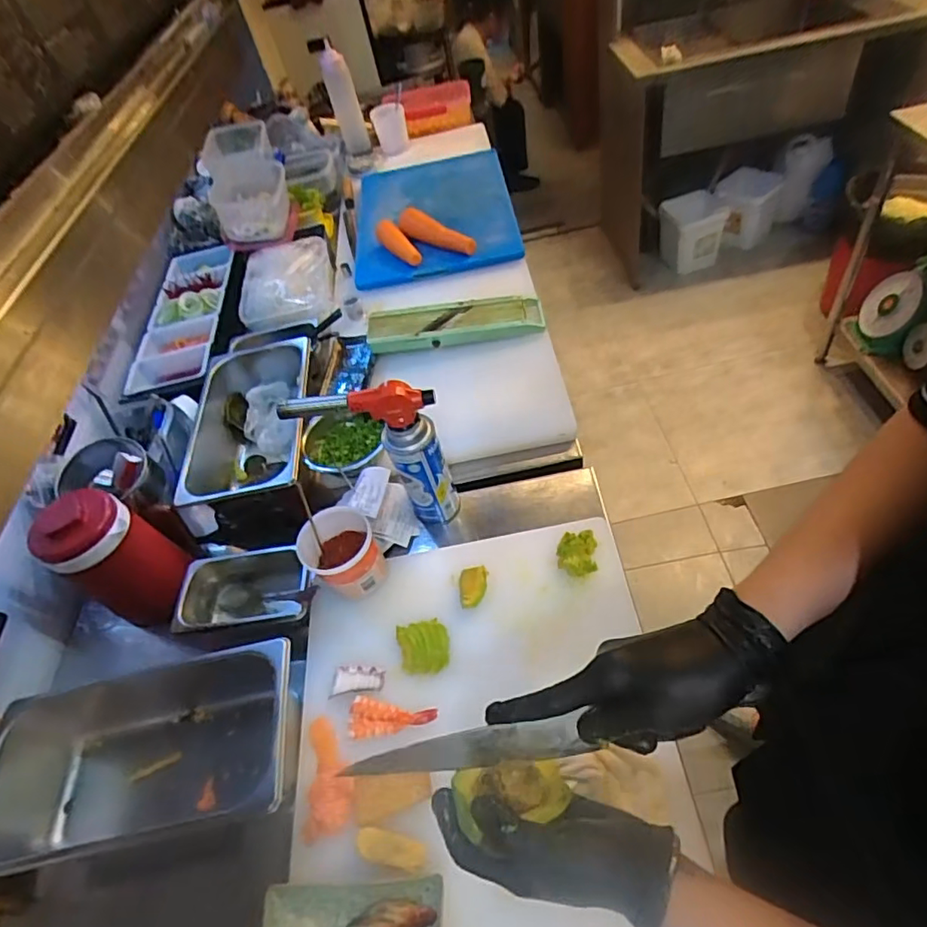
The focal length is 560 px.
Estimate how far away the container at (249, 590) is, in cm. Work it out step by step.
Opposite edges: (178, 596), (311, 582)
Actual size ~ 17.2 cm
Size in the image = sqrt((311 - 178)**2 + (596 - 582)**2) = 134 px
Distance = focal length * actual size / size in the image = 560 * 17.2 / 134 = 71.9 cm
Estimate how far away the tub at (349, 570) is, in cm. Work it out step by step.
Opposite edges: (315, 513), (366, 596)
Actual size ~ 11.9 cm
Size in the image = sqrt((366 - 315)**2 + (596 - 513)**2) = 97 px
Distance = focal length * actual size / size in the image = 560 * 11.9 / 97 = 68.7 cm
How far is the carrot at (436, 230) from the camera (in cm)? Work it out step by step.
Opposite edges: (400, 214), (473, 254)
Actual size ~ 17.1 cm
Size in the image = sqrt((473 - 400)**2 + (254 - 214)**2) = 83 px
Distance = focal length * actual size / size in the image = 560 * 17.1 / 83 = 115.4 cm
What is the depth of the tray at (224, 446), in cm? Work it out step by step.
Opposite edges: (241, 350), (241, 497)
Actual size ~ 23.1 cm
Size in the image = 497 - 350 = 147 px
Distance = focal length * actual size / size in the image = 560 * 23.1 / 147 = 88.0 cm
